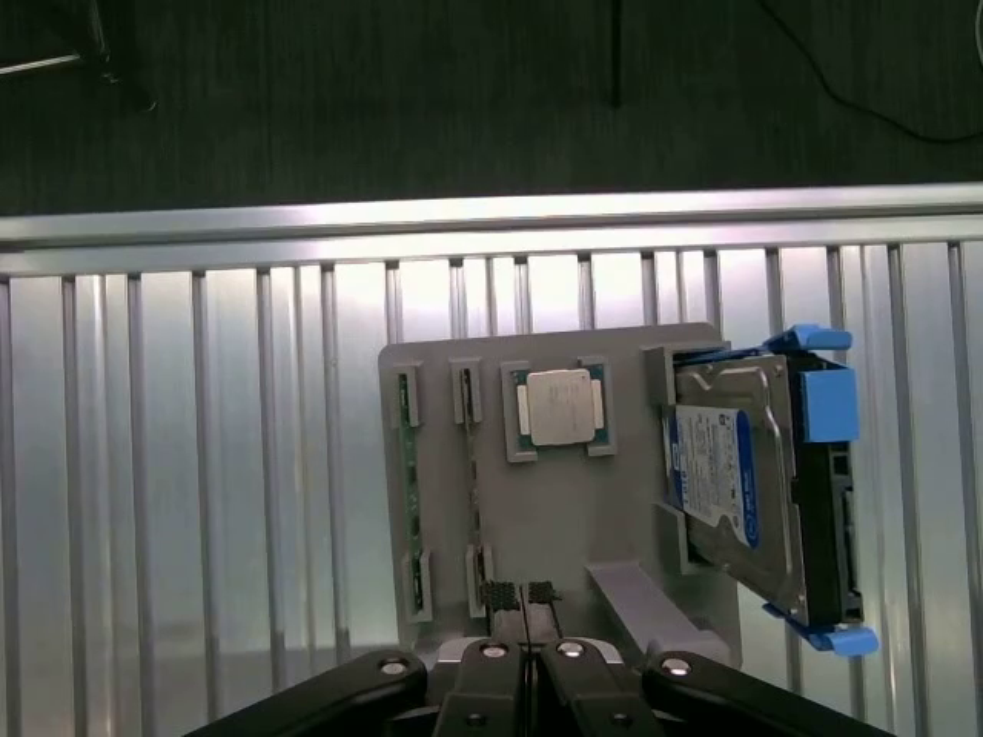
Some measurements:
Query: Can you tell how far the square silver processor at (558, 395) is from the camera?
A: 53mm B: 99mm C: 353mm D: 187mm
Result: C
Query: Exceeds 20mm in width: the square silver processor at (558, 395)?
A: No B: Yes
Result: B
